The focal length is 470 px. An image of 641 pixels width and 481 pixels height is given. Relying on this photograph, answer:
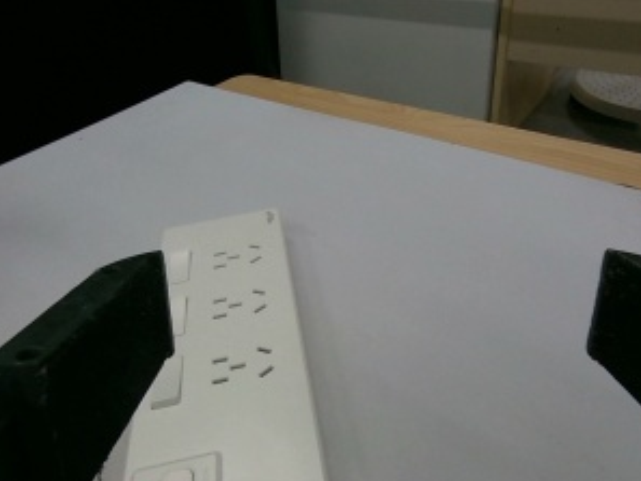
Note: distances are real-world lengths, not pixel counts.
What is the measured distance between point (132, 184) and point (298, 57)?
4.573 feet

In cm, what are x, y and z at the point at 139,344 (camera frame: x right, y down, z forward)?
(-3.1, 1.8, 8.3)

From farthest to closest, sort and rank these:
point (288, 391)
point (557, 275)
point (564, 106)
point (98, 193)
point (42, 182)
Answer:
point (564, 106) > point (42, 182) > point (98, 193) > point (557, 275) > point (288, 391)

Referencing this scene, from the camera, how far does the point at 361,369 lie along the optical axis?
256mm

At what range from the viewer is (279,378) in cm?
22.9

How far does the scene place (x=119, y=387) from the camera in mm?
77

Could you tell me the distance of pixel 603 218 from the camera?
32.7 cm

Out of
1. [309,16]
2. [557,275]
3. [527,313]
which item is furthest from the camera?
[309,16]

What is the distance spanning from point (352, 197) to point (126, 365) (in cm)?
31.8

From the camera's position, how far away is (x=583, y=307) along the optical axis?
0.882ft

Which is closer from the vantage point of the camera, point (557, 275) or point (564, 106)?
point (557, 275)

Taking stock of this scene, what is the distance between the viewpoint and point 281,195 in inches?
15.85

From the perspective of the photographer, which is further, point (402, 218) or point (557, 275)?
point (402, 218)

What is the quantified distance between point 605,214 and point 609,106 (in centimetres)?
146.9

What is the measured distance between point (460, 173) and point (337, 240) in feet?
0.429

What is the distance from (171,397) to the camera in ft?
0.744

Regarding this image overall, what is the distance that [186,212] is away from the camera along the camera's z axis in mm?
398

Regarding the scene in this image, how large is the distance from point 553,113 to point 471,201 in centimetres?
156.7

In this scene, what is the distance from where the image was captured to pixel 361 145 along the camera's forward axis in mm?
453

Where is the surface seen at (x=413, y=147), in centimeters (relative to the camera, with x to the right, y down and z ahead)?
(8.8, -8.8, 43.9)

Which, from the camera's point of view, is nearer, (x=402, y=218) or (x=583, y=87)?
(x=402, y=218)

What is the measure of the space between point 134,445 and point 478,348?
178 mm

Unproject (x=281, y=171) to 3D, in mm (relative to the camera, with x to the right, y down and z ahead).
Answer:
(-35, -64, 433)
